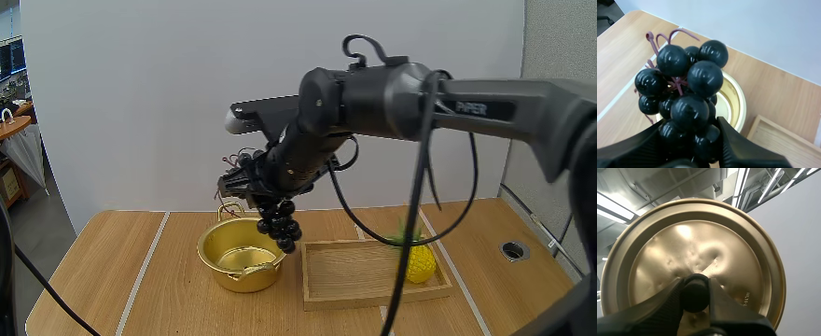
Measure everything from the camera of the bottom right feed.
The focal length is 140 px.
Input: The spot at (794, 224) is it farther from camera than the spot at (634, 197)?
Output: no
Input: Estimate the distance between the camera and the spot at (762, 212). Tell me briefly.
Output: Around 0.58 meters.
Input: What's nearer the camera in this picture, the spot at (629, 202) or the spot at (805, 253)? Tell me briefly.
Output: The spot at (805, 253) is closest.
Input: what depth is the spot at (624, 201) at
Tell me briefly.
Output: The camera is 2.02 meters from the spot at (624, 201).
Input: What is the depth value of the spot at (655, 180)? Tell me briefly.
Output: 1.91 meters or so.
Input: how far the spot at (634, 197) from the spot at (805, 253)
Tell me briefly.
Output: The distance is about 2.29 meters.
